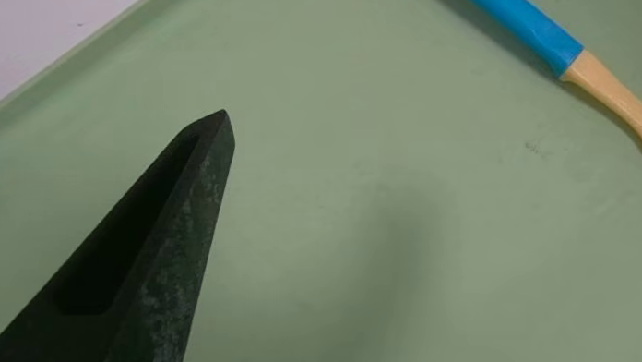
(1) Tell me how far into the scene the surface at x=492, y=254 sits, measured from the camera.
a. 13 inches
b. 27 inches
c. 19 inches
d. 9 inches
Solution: d
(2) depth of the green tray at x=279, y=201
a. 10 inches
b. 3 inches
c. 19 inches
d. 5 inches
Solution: a
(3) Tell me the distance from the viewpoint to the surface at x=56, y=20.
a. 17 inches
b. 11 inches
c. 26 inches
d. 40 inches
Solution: b
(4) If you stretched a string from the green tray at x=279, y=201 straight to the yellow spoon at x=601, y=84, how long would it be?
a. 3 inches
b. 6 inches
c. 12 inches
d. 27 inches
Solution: b
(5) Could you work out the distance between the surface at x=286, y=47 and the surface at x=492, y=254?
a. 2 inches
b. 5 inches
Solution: b
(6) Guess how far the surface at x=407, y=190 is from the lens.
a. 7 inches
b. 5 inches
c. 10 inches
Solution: c
